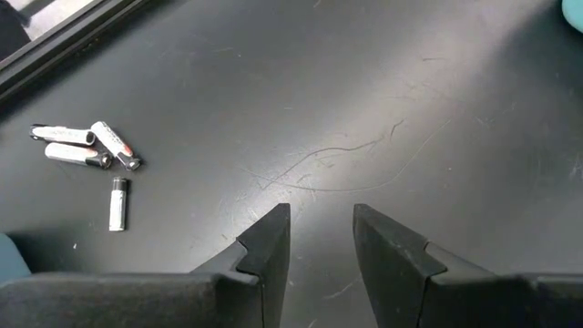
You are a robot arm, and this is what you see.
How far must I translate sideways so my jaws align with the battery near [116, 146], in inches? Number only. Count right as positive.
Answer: -6.6
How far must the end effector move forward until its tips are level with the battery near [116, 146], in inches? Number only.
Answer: 6.0
